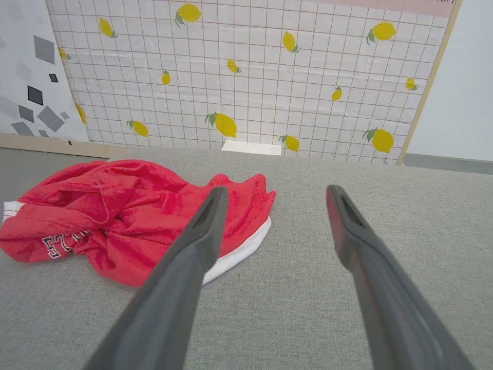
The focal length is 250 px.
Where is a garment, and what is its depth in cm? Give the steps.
Pixel: (109, 211)
Opposite edges: (5, 208), (263, 237)
Size in the image = sqrt((263 - 5)^2 + (237 - 208)^2) = 260 px
Real size ≈ 26.7 cm
Depth = focal length * real size / size in the image = 250 * 26.7 / 260 = 25.7 cm
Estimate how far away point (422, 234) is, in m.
0.302
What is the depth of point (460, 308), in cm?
22.3
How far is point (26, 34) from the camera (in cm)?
82.3
